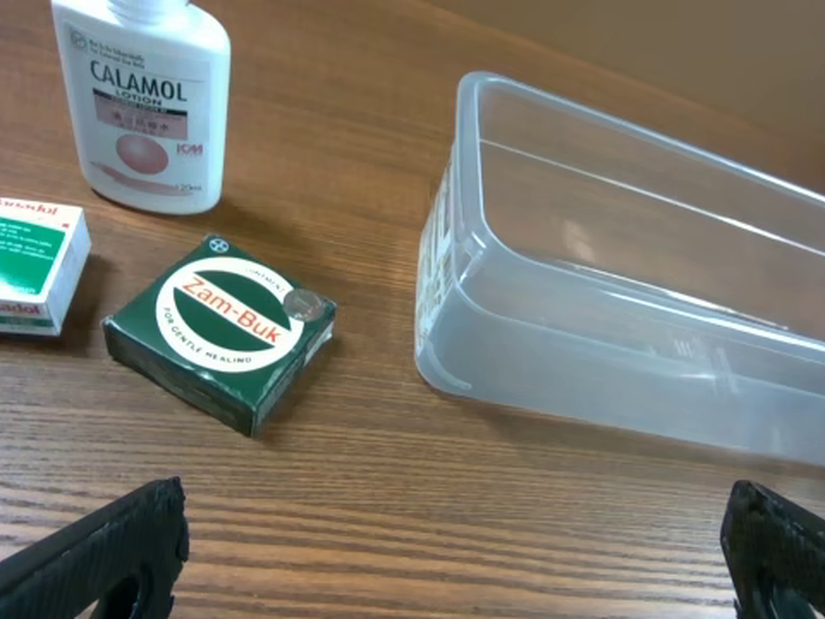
- What depth would a depth sensor at the camera report for the dark green Zam-Buk box located at <222, 332>?
Options: 9.9cm | 21.6cm | 4.5cm | 47.2cm
- 21.6cm
- width of the dark green Zam-Buk box located at <222, 332>?
Options: 3.4cm | 12.8cm | 6.6cm | 1.8cm
- 6.6cm
- How much distance separates the camera from the container located at <745, 284>?
Options: 38.2cm | 21.9cm | 66.6cm
- 38.2cm
- How far back from the lens is the bottle located at <145, 49>?
Options: 41.6cm | 20.7cm | 10.3cm
- 20.7cm
